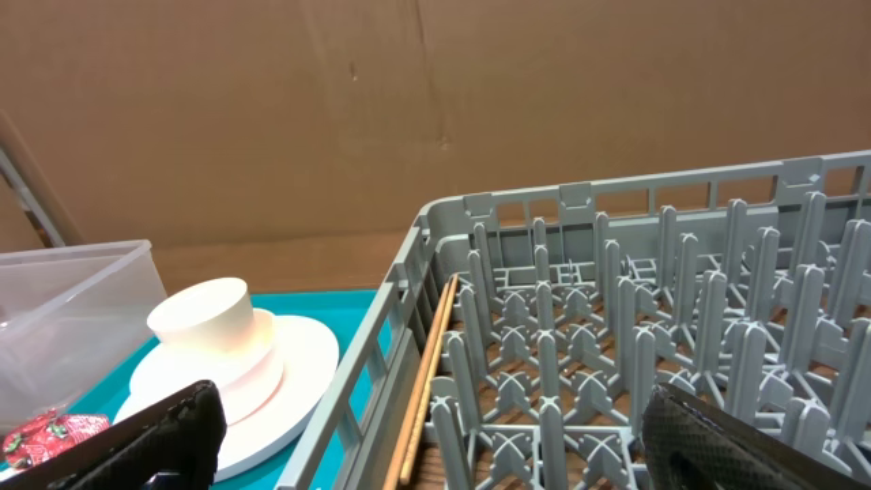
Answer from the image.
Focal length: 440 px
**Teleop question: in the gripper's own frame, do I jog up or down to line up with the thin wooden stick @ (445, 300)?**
down

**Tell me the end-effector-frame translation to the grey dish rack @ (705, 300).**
right: 175 mm, then down: 80 mm, then forward: 171 mm

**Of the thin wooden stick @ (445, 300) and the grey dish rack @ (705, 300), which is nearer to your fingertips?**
the grey dish rack

